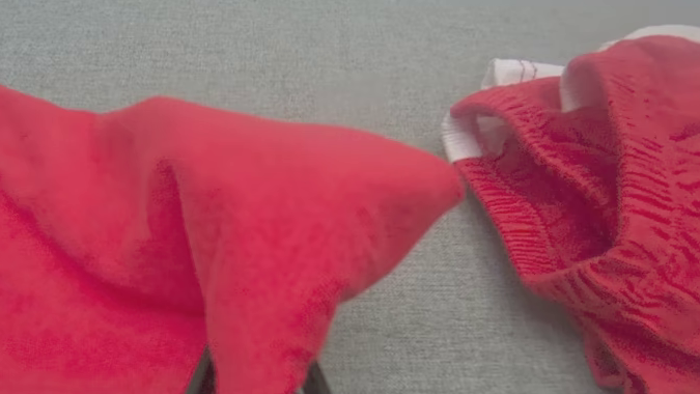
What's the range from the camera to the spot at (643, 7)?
Approx. 35.3 cm
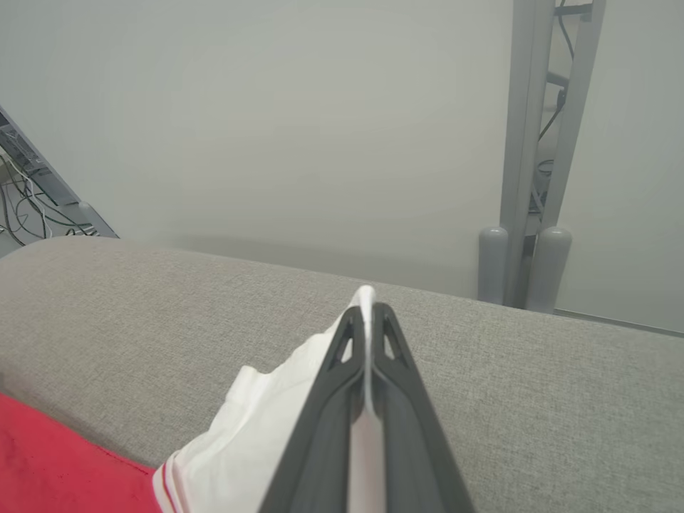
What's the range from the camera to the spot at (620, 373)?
Approx. 17.5 cm
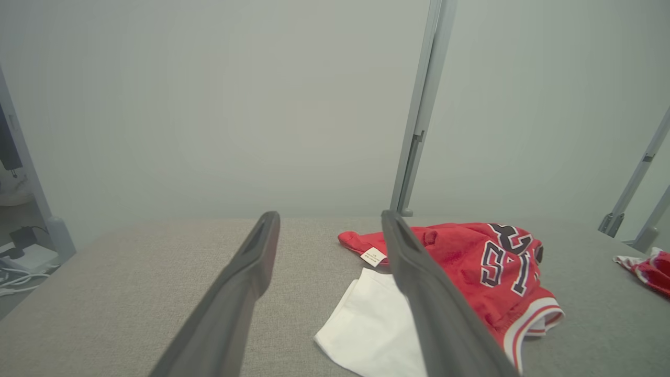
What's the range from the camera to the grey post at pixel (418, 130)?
Approx. 77.0 cm
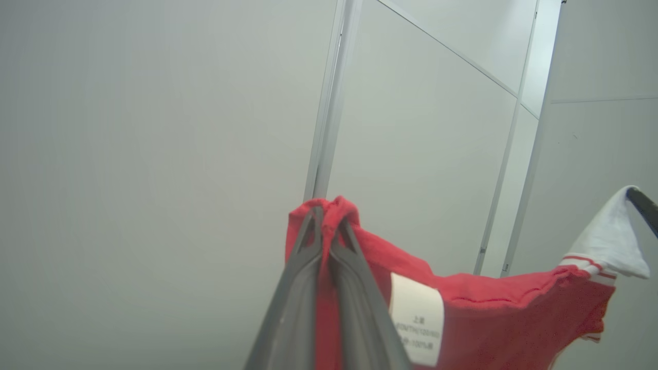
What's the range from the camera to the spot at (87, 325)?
Approx. 45.9 cm
